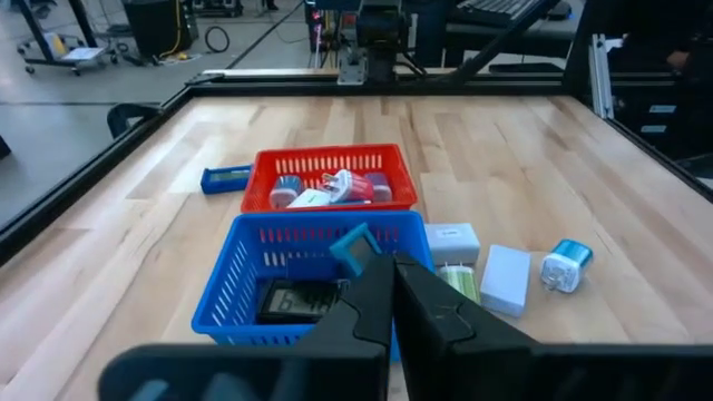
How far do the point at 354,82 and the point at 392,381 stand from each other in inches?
22.08

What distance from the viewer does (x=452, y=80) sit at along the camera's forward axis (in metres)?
0.68

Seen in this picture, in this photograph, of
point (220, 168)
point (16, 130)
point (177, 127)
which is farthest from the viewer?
point (16, 130)

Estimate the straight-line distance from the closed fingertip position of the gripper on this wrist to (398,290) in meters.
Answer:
0.02

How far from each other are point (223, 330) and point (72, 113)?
10.980 feet

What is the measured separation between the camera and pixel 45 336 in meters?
0.27

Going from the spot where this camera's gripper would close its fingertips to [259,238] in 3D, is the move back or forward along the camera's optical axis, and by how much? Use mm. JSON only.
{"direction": "forward", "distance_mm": 195}

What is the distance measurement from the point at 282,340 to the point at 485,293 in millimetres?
160

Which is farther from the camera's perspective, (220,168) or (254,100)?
(254,100)

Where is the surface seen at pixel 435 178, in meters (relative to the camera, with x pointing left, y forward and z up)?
(-0.093, 0.446, 0.031)

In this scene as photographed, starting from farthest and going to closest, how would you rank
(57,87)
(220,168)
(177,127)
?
1. (57,87)
2. (177,127)
3. (220,168)

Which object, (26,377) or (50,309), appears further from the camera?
(50,309)

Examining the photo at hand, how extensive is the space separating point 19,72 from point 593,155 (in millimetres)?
4836

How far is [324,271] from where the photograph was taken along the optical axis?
0.898 feet

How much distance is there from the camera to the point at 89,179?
43.9 cm

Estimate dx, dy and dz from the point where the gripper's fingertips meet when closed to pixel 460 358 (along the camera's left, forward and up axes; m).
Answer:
(-0.005, -0.055, -0.004)

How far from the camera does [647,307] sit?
28.5 centimetres

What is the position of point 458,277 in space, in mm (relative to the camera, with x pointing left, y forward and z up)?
(-76, 276, -57)

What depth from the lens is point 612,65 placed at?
2.325 feet

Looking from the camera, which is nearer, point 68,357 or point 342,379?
point 342,379

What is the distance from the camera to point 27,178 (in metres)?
1.97

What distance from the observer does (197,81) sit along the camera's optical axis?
2.281ft

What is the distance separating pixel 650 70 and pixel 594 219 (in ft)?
1.77

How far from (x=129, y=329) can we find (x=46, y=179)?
229.3 centimetres

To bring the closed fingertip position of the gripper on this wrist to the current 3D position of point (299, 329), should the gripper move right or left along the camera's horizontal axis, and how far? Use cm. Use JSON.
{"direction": "left", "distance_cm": 4.6}

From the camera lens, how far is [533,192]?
41.9cm

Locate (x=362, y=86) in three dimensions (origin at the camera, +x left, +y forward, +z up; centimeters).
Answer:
(-0.5, 67.6, 22.0)
